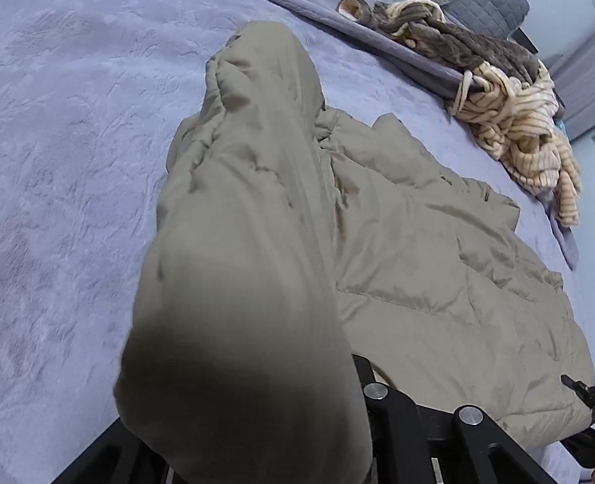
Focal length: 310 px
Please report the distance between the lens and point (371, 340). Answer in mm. Around 177 millimetres.
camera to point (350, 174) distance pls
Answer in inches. 8.3 inches, roughly.
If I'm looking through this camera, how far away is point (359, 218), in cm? It's about 19.9 centimetres away.
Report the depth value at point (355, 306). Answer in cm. Roughly 18.6 centimetres from the viewpoint.
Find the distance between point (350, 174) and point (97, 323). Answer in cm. They're about 19.4 centimetres apart.
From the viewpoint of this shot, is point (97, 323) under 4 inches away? no
